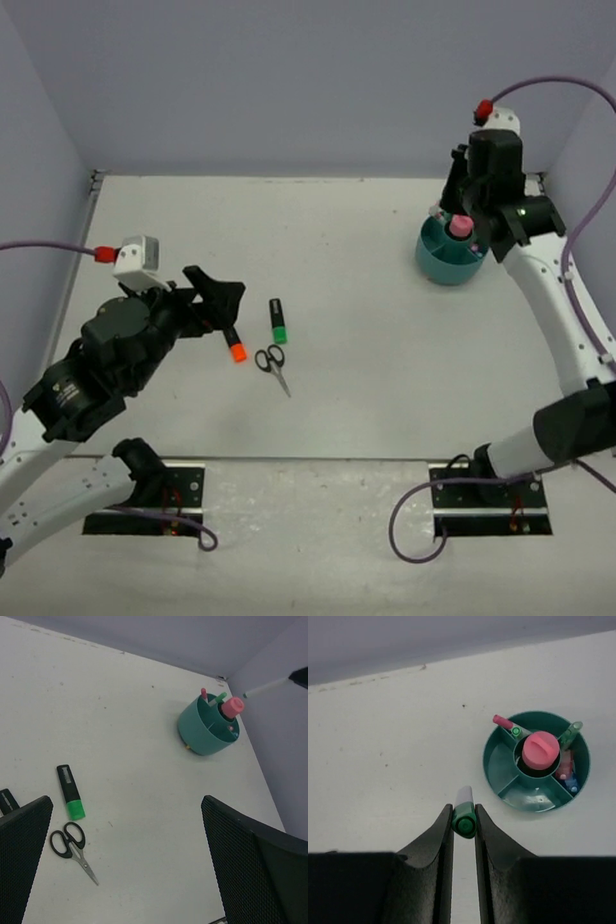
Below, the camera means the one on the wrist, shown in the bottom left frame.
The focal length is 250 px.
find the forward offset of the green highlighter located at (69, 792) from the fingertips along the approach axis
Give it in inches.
7.4 in

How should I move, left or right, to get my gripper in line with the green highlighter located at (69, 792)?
left

